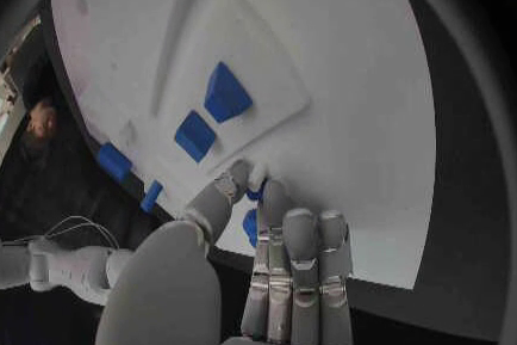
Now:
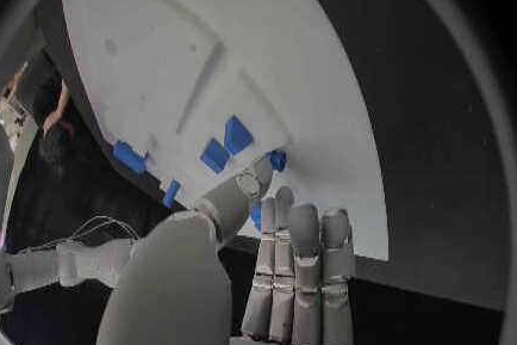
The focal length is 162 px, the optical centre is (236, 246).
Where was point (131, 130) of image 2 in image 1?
[107, 115]
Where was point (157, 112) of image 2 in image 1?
[133, 86]
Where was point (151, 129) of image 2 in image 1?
[128, 112]
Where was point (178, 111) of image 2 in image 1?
[157, 82]
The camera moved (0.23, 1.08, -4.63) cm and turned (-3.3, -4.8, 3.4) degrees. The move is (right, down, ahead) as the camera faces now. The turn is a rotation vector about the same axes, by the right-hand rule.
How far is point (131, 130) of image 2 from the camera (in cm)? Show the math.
Same point in image 1: (107, 115)
Lens distortion: too large to triangulate
Depth by eye ≈ 18.8 cm
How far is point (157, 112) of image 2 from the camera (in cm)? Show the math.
Same point in image 1: (133, 86)
Lens distortion: too large to triangulate
Depth by eye ≈ 13.6 cm
